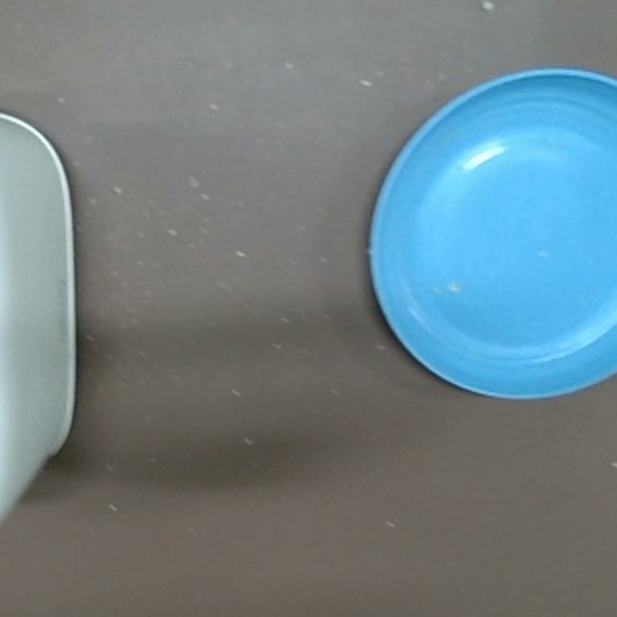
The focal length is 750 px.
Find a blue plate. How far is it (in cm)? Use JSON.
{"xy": [540, 233], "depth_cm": 47.0}
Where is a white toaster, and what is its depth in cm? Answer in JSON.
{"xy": [10, 315], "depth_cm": 35.8}
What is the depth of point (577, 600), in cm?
54.6
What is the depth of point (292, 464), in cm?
52.7
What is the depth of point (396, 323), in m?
0.47
